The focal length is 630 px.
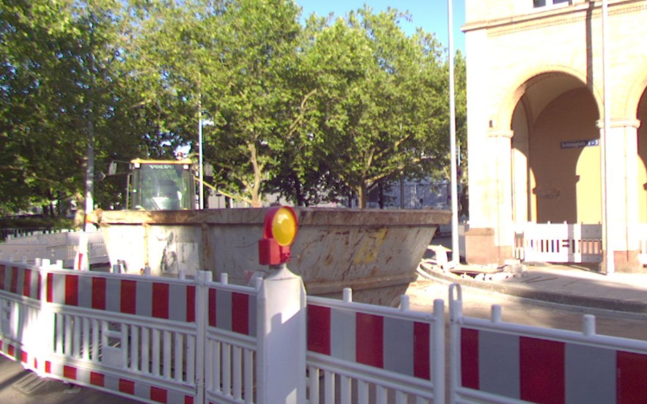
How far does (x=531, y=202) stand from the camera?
18032 mm

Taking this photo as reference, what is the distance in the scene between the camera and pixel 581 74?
1411cm

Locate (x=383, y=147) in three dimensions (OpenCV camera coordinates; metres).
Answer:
(5.01, -4.30, 51.69)

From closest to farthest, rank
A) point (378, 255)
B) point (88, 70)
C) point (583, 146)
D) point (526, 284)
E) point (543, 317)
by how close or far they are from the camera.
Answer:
point (378, 255), point (543, 317), point (526, 284), point (583, 146), point (88, 70)

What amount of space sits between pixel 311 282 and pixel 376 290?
2.88ft

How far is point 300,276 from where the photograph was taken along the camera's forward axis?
16.6 feet

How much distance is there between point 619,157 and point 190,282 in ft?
36.3

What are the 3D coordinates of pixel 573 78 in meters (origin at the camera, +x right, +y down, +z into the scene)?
(5.88, -2.82, 14.41)

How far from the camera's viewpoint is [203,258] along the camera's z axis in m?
5.67

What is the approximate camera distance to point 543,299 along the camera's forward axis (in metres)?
11.1

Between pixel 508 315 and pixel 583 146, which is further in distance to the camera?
pixel 583 146

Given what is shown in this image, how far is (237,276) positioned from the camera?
17.6ft

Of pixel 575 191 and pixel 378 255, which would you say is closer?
pixel 378 255

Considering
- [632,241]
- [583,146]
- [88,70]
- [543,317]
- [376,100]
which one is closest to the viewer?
[543,317]

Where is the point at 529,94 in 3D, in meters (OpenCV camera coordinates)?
(5.81, -2.93, 17.37)

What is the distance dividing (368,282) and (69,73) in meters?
22.1

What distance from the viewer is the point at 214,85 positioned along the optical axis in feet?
102

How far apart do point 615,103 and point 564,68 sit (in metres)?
1.46

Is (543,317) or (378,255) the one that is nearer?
(378,255)

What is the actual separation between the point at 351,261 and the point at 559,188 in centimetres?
1384

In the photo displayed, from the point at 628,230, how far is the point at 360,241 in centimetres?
1046

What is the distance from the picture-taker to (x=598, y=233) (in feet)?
48.5

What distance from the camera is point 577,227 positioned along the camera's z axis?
15.1 metres
